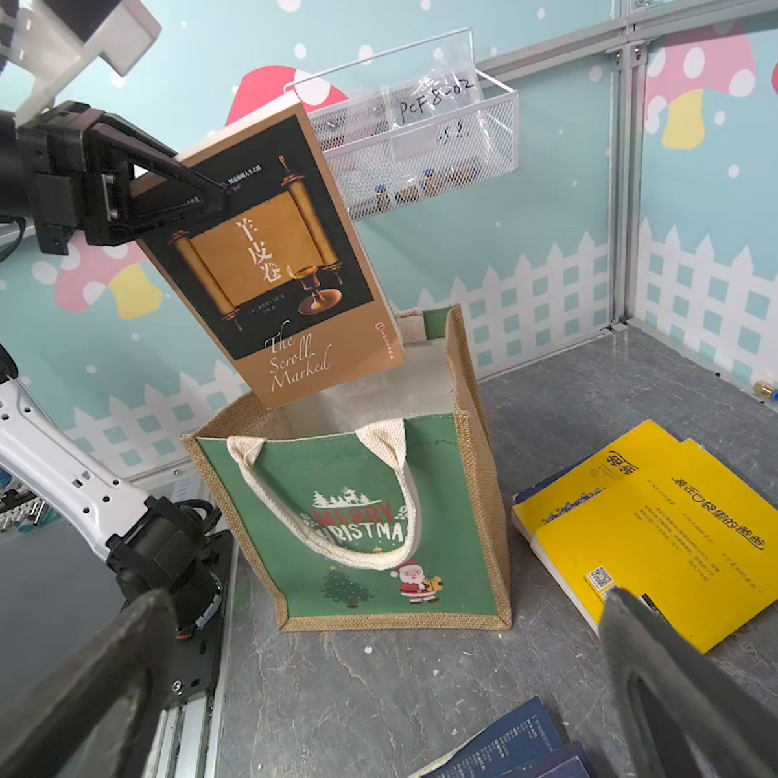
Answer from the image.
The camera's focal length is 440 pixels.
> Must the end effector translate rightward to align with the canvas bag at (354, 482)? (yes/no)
no
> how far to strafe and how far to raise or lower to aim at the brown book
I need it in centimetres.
left 9.6 cm; up 0.8 cm
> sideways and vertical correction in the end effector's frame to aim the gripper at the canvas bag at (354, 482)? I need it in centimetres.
left 3.1 cm; down 14.1 cm
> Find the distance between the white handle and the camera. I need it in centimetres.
31.8 cm
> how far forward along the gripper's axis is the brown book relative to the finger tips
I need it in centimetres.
27.0 cm
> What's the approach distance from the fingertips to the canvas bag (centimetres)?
21.7 cm
